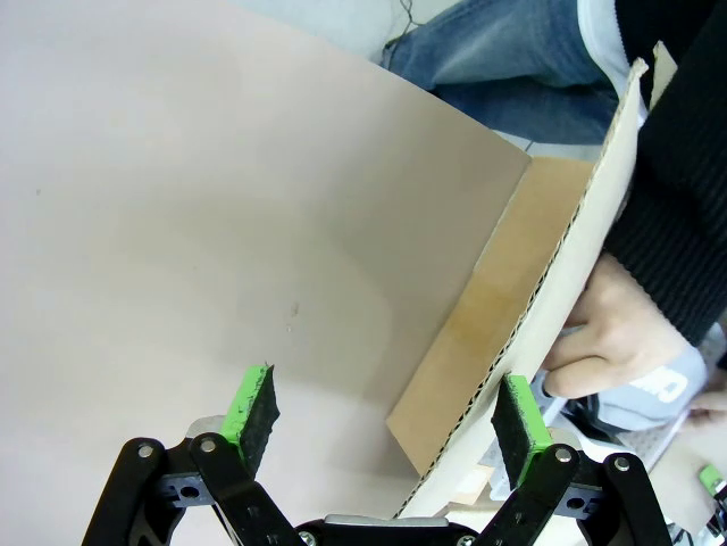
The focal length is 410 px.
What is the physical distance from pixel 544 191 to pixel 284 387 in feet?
0.795

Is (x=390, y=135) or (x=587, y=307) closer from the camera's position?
(x=587, y=307)

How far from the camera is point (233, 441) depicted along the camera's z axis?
98mm

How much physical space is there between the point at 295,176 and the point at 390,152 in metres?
0.066

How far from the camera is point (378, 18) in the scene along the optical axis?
0.941m

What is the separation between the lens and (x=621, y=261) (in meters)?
0.176

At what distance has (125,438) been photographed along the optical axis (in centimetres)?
26.0

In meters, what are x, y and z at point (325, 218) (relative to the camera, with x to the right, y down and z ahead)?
(-0.025, -0.039, 0.266)

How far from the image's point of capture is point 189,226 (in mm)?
238

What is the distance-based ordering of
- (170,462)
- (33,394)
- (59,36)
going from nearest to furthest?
(170,462)
(59,36)
(33,394)

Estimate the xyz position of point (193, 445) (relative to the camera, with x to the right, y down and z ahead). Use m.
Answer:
(-0.043, 0.042, 0.092)

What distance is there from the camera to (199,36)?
204 mm

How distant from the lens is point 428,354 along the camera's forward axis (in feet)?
1.065

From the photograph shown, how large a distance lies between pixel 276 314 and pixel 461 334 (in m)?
0.137

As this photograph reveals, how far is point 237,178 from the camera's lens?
24.0 centimetres

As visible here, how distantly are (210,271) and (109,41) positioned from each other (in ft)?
0.533

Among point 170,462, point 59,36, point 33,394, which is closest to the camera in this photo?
point 170,462

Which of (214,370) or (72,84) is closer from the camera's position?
(72,84)

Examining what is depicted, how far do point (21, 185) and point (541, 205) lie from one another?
35.8 centimetres

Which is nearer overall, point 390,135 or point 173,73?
point 173,73

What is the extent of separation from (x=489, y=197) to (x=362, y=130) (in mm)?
113

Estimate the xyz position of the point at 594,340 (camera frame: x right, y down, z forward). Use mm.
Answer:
(123, 33, 194)

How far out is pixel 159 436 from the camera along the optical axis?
10.61 inches
